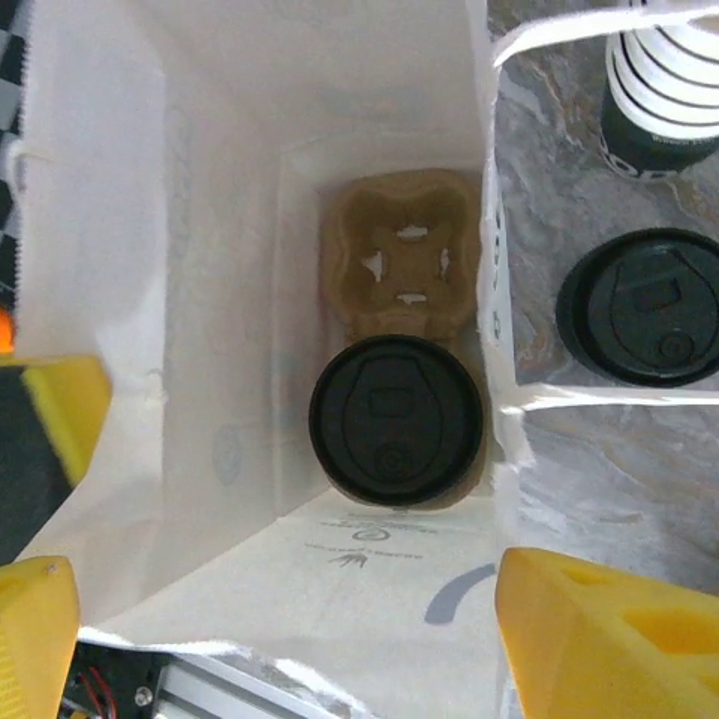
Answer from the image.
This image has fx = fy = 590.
Explaining to a person looking back at the camera: is the cardboard carrier at [400, 255] on their right or left relative to the striped cup at [682, 77]?
=> Right
If a divider is placed between the striped cup at [682, 77] and the cardboard carrier at [400, 255], on which side of it in the image does the cardboard carrier at [400, 255] end up, left or right?
=> Left
If you rotated this photo by 180 degrees, would the striped cup at [682, 77] be the higher of the two, compared with the cardboard carrier at [400, 255]?
=> No
If the photo is revealed on screen with a downward wipe, which of the striped cup at [682, 77] or the cardboard carrier at [400, 255] shows up first?
=> The striped cup
